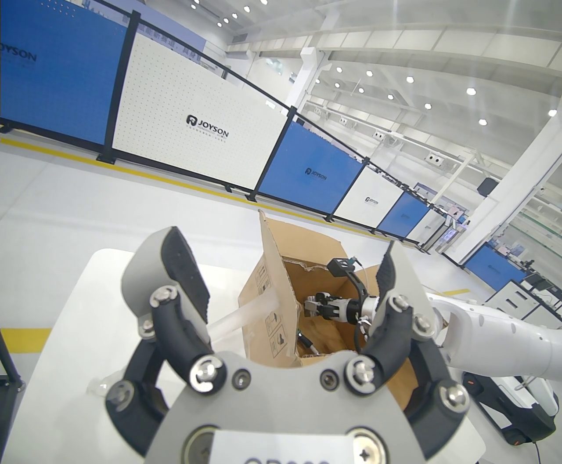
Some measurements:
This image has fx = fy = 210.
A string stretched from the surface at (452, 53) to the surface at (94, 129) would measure 9.01 metres.
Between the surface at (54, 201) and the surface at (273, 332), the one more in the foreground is the surface at (273, 332).
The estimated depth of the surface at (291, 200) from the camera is 2.99 metres.
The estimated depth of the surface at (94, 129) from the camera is 1.66 metres.
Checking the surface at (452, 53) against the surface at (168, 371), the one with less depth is the surface at (168, 371).
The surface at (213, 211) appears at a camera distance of 2.04 metres.
